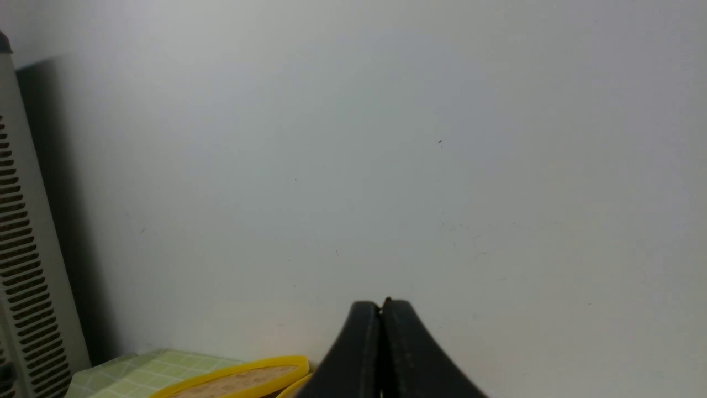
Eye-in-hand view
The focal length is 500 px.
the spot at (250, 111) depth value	836 mm
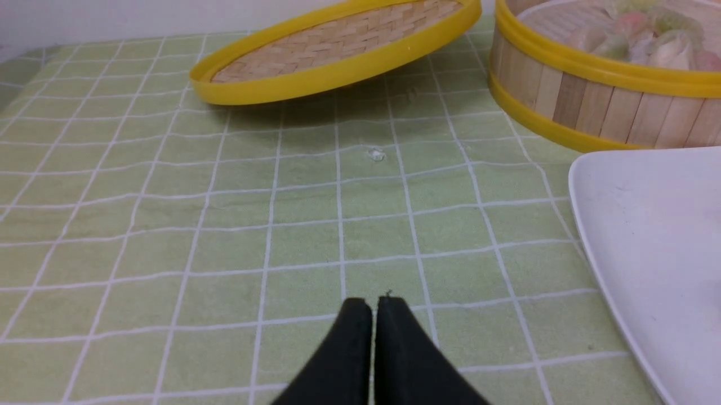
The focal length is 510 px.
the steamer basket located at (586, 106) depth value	361 mm
